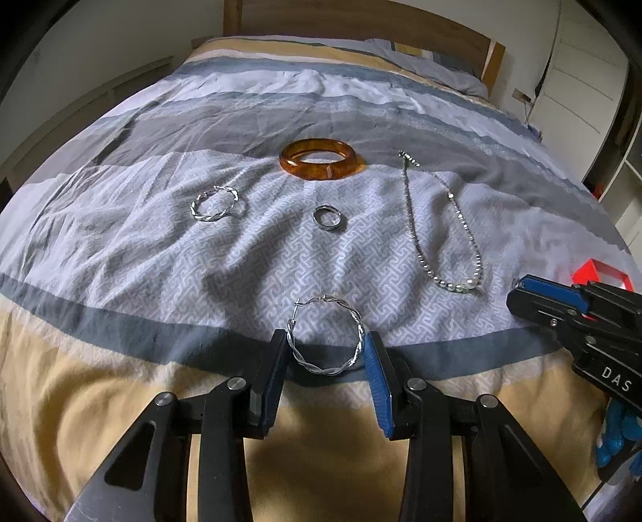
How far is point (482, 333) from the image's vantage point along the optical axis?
0.432ft

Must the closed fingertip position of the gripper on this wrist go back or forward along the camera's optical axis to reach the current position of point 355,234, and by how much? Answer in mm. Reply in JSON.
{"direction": "forward", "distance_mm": 34}

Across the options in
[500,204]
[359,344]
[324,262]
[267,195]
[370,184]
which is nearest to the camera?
[359,344]

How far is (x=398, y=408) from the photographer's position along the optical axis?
70 millimetres

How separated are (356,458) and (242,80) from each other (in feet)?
2.230

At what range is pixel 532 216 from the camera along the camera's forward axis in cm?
23.4

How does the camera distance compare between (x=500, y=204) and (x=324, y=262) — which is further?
(x=500, y=204)

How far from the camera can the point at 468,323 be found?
0.135 m

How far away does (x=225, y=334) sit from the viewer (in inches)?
4.48

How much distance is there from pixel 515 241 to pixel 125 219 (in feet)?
1.168

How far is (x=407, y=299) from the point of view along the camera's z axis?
0.464 feet

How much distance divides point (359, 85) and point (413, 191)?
47.8 cm

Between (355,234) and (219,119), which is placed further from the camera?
(219,119)

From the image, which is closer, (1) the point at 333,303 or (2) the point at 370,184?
(1) the point at 333,303

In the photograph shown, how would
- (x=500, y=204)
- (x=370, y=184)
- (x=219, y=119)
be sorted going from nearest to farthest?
(x=370, y=184) < (x=500, y=204) < (x=219, y=119)

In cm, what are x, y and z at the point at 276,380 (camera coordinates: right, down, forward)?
(-1.8, 3.9, 8.3)

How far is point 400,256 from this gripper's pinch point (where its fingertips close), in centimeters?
7.2

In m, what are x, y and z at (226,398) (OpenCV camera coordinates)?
(-0.031, 0.039, 0.065)

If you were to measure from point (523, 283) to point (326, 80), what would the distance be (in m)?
0.591

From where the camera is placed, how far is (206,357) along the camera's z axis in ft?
0.344

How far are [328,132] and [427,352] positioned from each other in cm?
25.6

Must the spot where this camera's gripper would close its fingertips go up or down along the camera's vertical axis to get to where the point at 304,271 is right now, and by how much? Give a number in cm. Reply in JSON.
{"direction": "up", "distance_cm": 3.6}

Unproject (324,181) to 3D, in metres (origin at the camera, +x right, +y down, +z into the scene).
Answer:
(-0.002, -0.078, 0.198)

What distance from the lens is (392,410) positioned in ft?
0.227

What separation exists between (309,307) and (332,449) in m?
0.074

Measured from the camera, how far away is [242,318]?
4.79 inches

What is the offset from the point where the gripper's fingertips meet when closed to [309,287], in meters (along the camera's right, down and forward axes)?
(-0.009, -0.027, 0.008)
